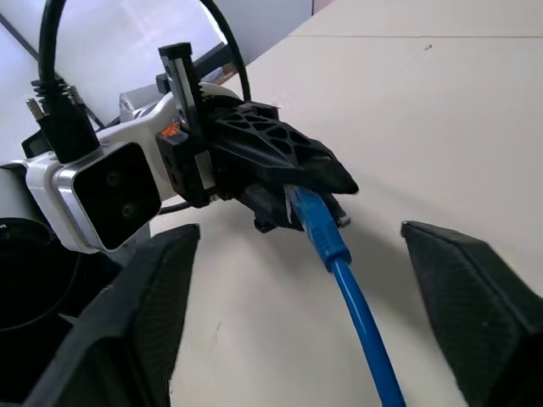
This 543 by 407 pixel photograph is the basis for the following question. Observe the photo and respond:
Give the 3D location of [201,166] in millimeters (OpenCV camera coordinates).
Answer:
(-33, -18, 167)

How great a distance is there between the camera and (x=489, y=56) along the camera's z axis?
10.68 inches

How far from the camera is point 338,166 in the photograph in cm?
12.6

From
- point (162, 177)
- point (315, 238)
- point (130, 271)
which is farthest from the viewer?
point (162, 177)

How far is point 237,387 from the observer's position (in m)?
0.188

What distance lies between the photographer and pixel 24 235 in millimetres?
214

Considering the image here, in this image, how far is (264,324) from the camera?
208mm

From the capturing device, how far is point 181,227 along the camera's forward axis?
9.8cm

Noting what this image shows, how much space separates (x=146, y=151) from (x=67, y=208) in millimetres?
52

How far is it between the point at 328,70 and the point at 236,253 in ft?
0.912

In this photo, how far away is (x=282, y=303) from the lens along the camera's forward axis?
0.695 feet

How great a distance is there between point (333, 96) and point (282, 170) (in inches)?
10.68

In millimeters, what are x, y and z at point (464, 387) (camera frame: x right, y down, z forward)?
(42, 39, 70)

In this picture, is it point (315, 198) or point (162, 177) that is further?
point (162, 177)

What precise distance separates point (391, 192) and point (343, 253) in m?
0.133

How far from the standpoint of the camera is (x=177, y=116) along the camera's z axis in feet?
0.605

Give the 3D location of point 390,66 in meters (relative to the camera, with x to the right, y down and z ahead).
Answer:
(0.129, -0.143, 0.345)

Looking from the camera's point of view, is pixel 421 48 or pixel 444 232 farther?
pixel 421 48

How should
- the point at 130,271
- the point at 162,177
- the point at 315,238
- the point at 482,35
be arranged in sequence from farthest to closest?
the point at 482,35 > the point at 162,177 > the point at 315,238 > the point at 130,271

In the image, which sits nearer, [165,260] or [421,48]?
[165,260]

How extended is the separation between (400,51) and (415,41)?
0.058ft

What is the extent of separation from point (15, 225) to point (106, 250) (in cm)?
10.0

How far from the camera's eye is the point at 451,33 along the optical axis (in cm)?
32.7
